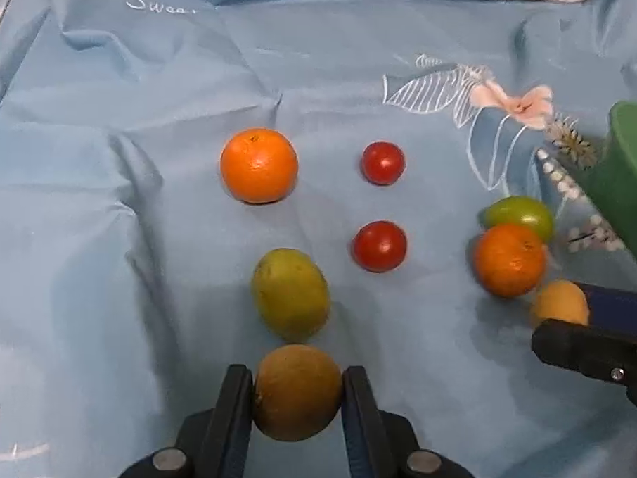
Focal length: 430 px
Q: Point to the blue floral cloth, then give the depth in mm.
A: column 76, row 248, 200 mm
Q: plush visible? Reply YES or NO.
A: NO
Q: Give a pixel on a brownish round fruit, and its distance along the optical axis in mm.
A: column 297, row 409, 110 mm
